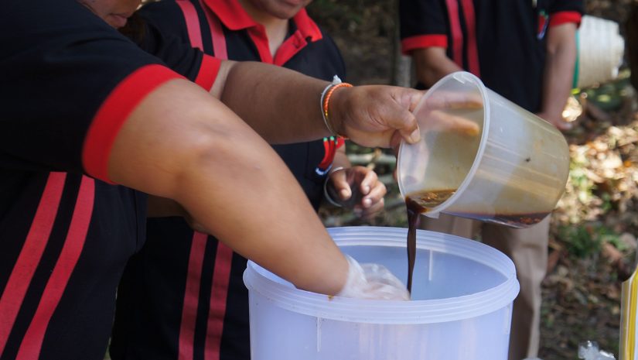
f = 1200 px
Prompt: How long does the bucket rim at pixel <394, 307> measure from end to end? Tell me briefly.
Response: 0.30m or so.

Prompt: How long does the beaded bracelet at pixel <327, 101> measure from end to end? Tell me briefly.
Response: 0.07m or so.

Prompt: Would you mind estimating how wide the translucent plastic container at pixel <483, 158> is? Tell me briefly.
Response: Close to 0.16m.

